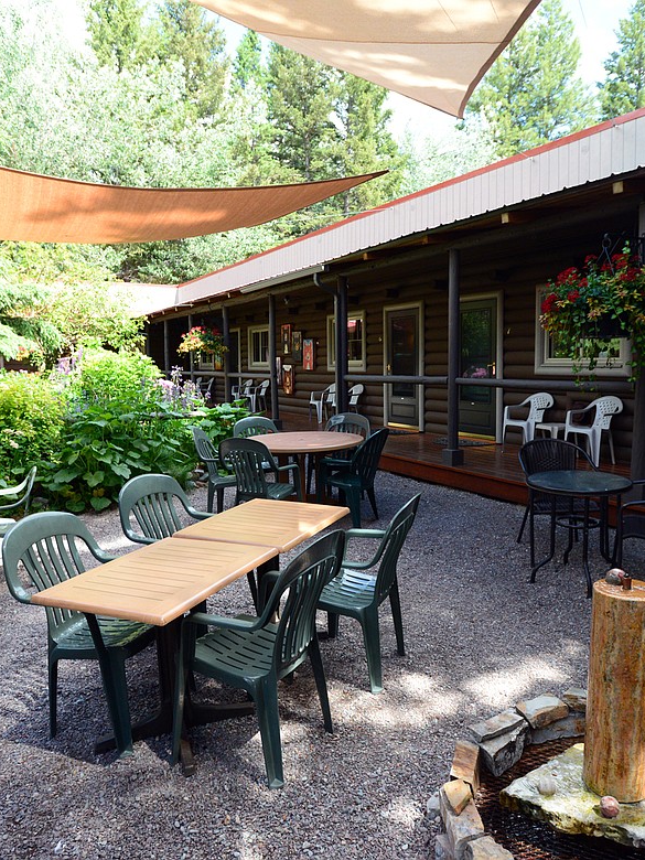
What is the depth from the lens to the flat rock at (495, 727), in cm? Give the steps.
Edge pixels: (471, 734), (522, 715)
True span parallel to the image plane ≈ 17.5 cm
Apparent span = √((522 - 471)² + (734 - 715)²) = 54 px
Focal length ≈ 610 px
Distance = focal length · true span / apparent span = 610 · 17.5 / 54 = 197.7 cm
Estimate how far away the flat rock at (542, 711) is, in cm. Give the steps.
Edge pixels: (524, 716), (565, 703)
True span parallel to the image plane ≈ 14.8 cm
Apparent span = √((565 - 524)² + (716 - 703)²) = 43 px
Distance = focal length · true span / apparent span = 610 · 14.8 / 43 = 210.0 cm
